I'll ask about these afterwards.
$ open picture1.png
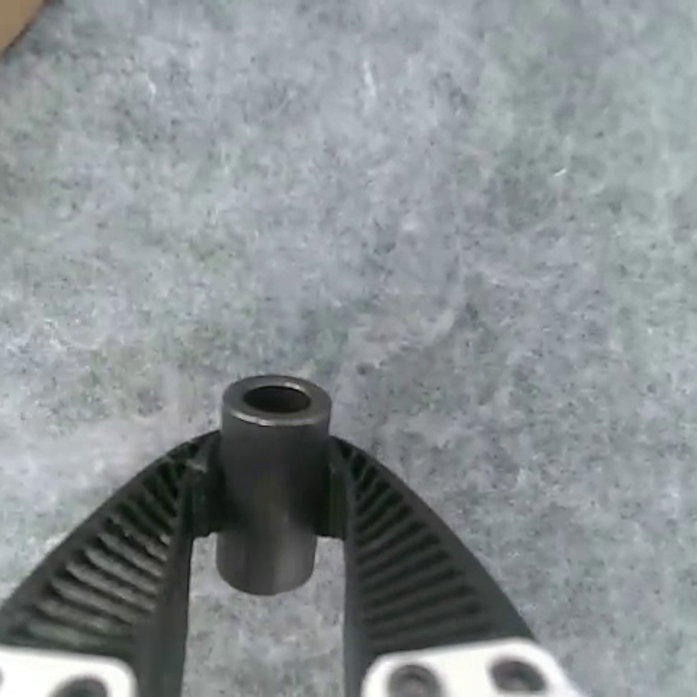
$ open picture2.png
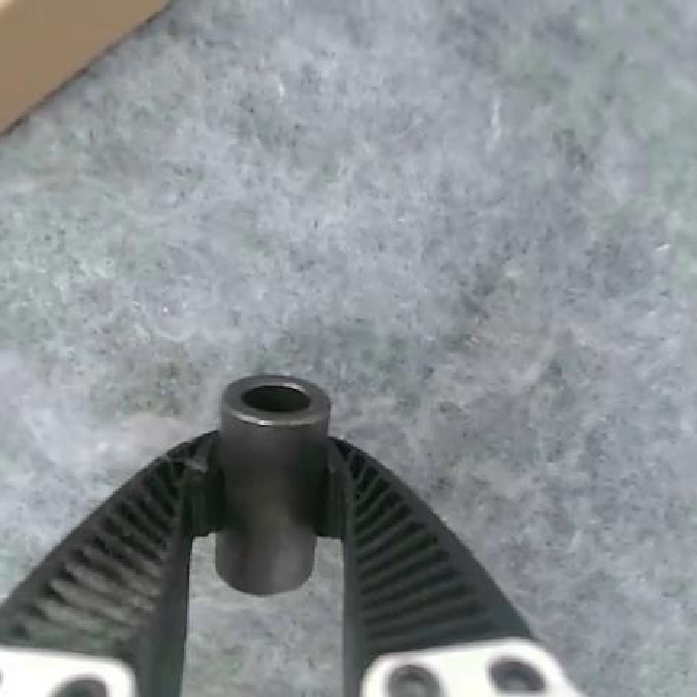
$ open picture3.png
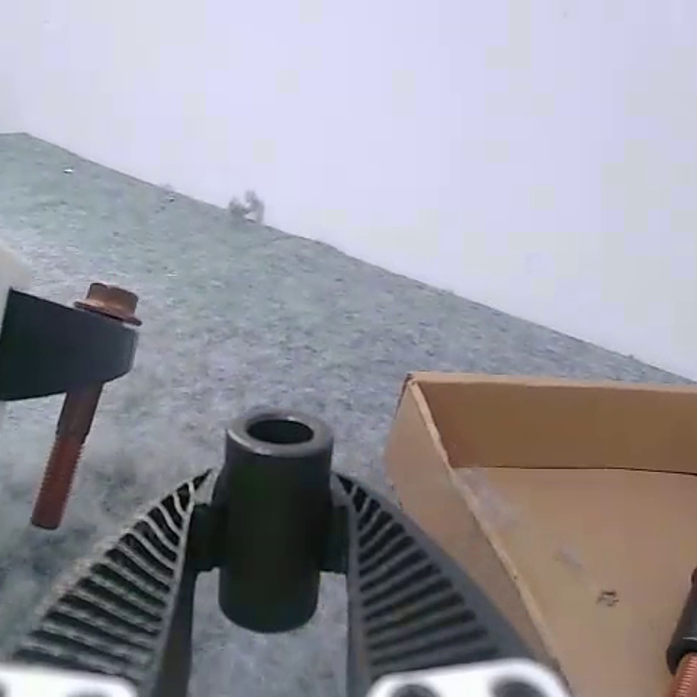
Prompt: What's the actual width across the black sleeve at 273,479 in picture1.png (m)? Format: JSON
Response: {"estimate_m": 0.019}

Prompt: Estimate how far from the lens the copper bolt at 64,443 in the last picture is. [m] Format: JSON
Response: {"estimate_m": 0.176}

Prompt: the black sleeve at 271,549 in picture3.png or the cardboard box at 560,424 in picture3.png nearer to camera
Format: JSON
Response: {"estimate": "black sleeve"}

